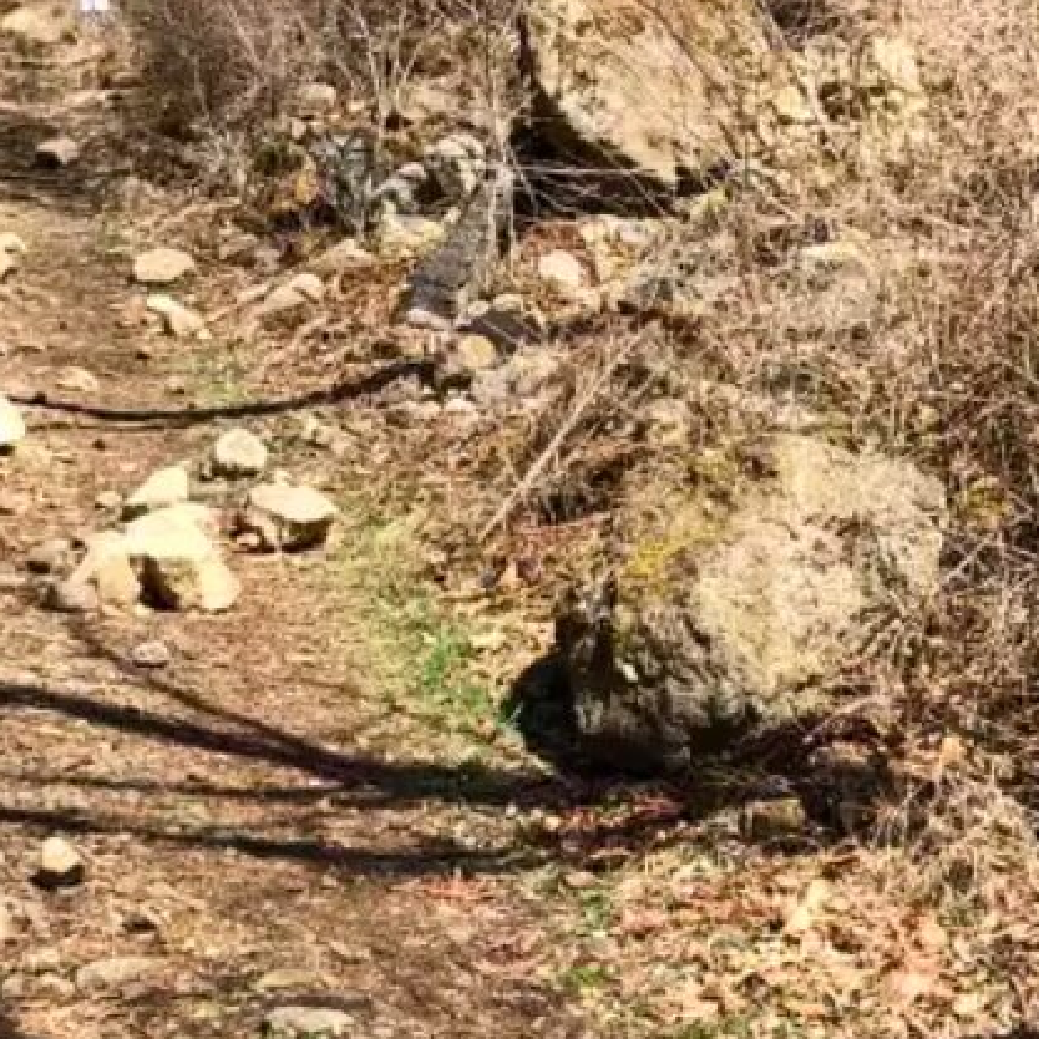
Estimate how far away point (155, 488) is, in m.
8.039
